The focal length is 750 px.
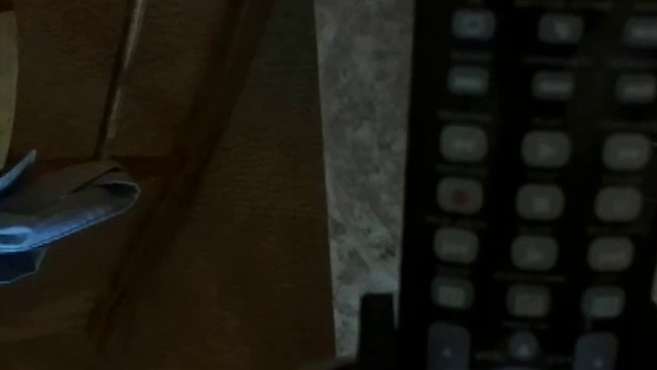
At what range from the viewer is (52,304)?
3.422ft

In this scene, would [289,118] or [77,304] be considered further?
[77,304]

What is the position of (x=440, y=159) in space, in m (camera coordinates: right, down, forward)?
(0.020, -0.004, 0.134)

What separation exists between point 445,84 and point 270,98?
2.353 ft

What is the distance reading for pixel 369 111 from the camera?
0.213 m

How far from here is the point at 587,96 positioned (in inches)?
4.96

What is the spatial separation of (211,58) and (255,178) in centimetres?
14.2

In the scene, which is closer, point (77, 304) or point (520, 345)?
point (520, 345)

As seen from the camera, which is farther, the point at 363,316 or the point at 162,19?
the point at 162,19

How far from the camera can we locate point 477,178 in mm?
133

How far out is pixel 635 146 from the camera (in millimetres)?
127

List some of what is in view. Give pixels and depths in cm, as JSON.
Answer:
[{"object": "remote", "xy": [544, 171], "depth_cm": 13.0}]

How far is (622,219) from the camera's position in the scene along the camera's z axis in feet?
0.428

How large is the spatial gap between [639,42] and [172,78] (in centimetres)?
78.0

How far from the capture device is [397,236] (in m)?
0.221

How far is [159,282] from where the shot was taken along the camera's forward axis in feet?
3.171

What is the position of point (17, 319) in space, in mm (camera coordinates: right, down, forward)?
(-438, 191, 1078)

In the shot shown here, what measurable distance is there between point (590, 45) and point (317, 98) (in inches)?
27.77
